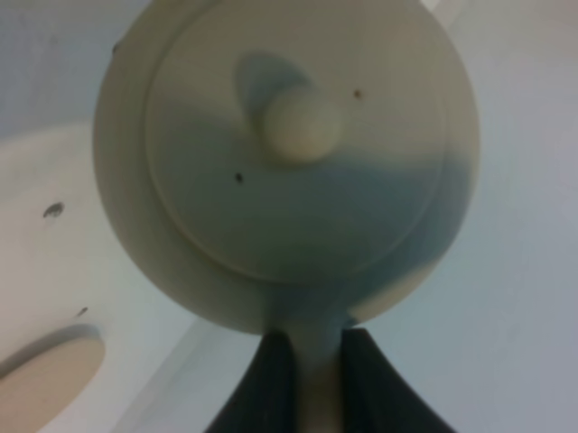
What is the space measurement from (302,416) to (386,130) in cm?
7.5

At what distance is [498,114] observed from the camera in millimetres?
458

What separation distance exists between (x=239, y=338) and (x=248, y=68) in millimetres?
418

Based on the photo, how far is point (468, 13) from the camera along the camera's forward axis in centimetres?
46.5

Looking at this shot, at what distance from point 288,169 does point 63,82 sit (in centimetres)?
11.6

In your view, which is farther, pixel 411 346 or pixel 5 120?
pixel 411 346

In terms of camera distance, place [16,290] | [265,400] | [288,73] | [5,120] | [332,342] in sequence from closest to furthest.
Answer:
[265,400], [332,342], [288,73], [5,120], [16,290]

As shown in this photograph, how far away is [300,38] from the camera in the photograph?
0.138m

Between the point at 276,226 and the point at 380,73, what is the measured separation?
4.8 centimetres

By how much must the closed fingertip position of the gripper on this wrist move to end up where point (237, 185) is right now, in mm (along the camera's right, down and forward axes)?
(-16, -38, 19)

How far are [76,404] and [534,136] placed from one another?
415 mm

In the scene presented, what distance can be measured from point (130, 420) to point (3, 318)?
1.046 feet

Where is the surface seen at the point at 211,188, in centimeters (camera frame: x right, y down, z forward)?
(-2.0, -0.7, 13.9)

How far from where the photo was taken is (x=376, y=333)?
49.2 centimetres

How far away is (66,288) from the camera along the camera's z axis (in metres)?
0.297

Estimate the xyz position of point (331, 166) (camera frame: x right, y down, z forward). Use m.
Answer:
(0.010, -0.013, 0.141)

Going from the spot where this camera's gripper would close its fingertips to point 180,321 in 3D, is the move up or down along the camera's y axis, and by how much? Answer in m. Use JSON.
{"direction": "down", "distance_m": 0.059}

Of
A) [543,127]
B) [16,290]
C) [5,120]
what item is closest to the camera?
[5,120]

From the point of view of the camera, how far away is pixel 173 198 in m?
0.139

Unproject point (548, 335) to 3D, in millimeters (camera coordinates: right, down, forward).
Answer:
(209, 96, 452)

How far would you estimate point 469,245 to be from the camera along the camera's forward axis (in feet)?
1.535

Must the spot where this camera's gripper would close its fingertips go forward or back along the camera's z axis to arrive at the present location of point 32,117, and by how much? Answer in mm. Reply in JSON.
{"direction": "forward", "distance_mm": 88}

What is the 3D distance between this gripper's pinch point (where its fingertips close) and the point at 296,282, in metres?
0.026

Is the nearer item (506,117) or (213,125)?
(213,125)

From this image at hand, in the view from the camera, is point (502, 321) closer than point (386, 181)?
No

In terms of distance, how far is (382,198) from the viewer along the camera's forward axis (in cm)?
14.4

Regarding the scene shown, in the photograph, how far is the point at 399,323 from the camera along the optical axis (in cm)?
48.6
